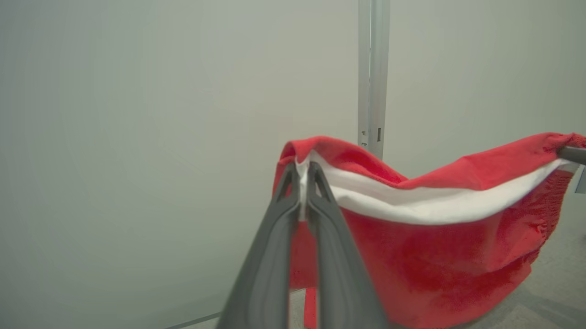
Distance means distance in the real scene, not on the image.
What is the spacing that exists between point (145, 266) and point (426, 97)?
2.500 feet

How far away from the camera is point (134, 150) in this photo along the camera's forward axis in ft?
1.33

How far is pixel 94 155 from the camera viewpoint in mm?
388

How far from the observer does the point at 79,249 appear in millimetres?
424

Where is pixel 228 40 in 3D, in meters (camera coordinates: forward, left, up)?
(0.400, 0.115, 0.211)

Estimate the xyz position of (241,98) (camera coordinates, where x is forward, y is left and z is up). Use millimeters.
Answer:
(431, 98, 114)

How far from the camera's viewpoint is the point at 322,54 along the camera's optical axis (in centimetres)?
45.1

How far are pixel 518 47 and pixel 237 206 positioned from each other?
86.5 cm

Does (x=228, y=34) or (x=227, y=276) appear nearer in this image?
(x=228, y=34)

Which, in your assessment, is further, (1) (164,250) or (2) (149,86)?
(1) (164,250)

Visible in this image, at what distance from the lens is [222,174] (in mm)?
463

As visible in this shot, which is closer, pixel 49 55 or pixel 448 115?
pixel 49 55

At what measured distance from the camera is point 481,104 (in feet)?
1.98

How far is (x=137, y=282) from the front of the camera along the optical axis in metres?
0.48

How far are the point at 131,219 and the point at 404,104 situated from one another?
653mm

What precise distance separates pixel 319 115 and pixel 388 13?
10.28 inches

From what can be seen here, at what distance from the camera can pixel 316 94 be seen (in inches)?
18.51

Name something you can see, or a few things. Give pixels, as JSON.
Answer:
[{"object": "garment", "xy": [435, 256]}]
